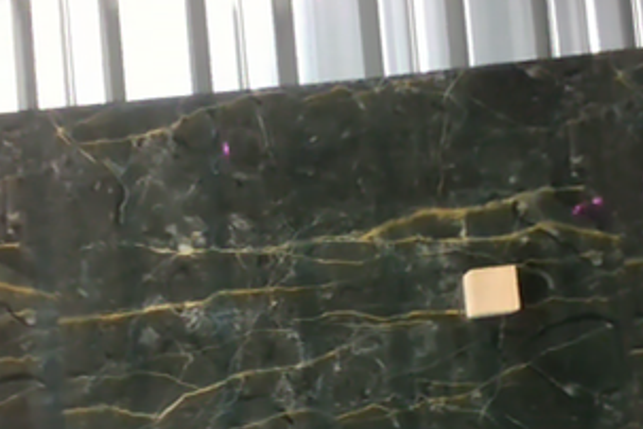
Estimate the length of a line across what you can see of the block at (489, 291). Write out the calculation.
True size ≈ 2.4 cm
Endpoints: (464, 294), (519, 288)
Size in pixels = √((519 − 464)² + (294 − 288)²) = 55 px
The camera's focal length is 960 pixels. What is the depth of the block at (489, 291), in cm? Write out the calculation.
Distance = focal length × true size ÷ size in pixels = 960 × 2.4 ÷ 55 = 41.9 cm
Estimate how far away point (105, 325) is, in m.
0.429
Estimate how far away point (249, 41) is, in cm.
44.2
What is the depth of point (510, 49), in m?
0.443
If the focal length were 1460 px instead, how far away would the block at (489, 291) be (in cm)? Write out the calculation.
Distance = focal length × true size ÷ size in pixels = 1460 × 2.4 ÷ 55 = 63.7 cm
